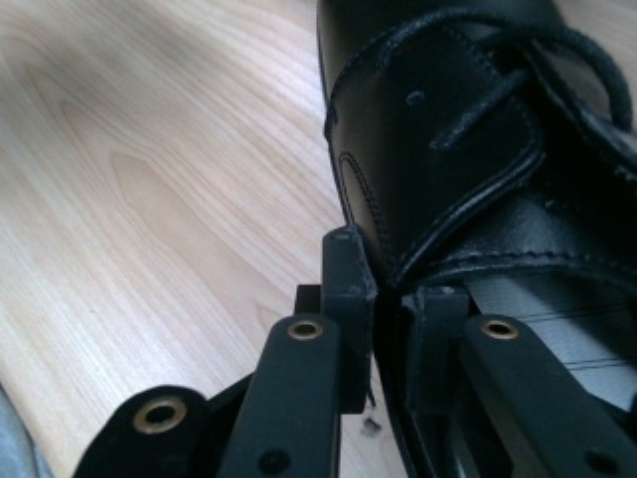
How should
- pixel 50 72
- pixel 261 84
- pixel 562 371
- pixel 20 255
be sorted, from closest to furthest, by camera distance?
pixel 562 371, pixel 261 84, pixel 20 255, pixel 50 72

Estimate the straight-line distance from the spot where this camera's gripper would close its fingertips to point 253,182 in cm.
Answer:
11.5

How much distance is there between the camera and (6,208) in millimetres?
264

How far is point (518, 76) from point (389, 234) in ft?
0.14

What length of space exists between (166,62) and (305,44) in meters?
0.09

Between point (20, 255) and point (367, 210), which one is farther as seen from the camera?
point (20, 255)

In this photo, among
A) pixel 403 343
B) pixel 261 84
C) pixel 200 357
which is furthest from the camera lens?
pixel 261 84

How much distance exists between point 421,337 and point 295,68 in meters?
0.18

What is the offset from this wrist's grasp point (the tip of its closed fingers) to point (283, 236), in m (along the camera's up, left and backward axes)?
(0.008, 0.031, -0.088)

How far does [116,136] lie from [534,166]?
23.3 cm

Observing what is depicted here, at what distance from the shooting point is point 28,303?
24.1cm

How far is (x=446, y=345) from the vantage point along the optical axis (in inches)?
3.03

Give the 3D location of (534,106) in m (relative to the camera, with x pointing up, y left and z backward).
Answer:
(0.027, -0.044, -0.086)

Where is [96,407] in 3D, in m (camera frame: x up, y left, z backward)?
(-0.080, 0.106, -0.212)

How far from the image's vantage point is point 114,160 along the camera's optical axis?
245 millimetres

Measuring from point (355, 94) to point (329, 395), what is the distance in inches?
3.62

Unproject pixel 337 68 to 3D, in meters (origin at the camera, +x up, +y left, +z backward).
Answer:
(0.060, -0.007, -0.151)

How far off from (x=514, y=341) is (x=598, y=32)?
17.2 cm

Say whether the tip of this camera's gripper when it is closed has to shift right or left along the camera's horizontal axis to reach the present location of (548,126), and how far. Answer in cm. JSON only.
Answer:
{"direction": "right", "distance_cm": 3.1}

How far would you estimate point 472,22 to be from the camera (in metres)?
0.11

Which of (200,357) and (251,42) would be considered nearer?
(200,357)

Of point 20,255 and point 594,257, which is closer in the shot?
point 594,257

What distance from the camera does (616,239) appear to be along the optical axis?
77 mm

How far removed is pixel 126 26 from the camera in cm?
26.7

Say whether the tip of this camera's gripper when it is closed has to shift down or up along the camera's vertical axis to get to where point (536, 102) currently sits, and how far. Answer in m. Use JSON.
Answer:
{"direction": "up", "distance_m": 0.035}

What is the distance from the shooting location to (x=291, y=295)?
19.2 centimetres

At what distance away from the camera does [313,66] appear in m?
0.22
